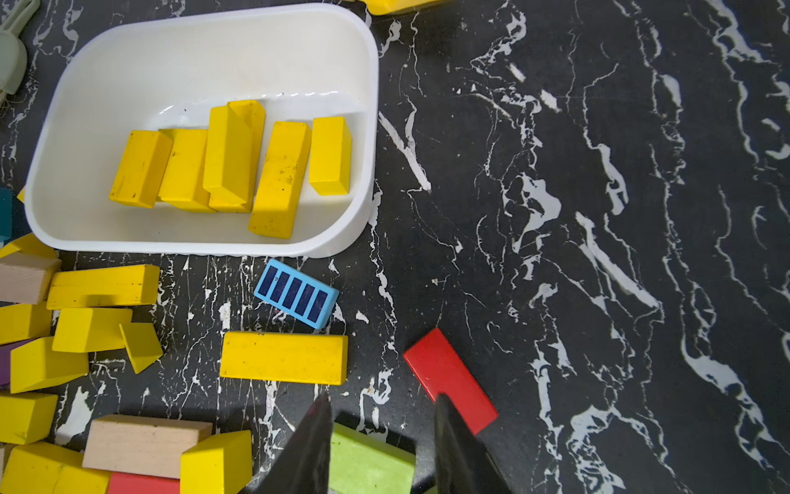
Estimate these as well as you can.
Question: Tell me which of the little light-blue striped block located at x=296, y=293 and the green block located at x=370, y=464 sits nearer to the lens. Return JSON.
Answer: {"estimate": "green block"}

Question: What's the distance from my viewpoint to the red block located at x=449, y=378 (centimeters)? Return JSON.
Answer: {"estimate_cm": 17.7}

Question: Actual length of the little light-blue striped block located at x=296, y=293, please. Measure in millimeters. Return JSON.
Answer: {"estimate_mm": 59}

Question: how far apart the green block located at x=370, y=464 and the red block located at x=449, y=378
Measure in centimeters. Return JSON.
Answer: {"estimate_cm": 7.0}

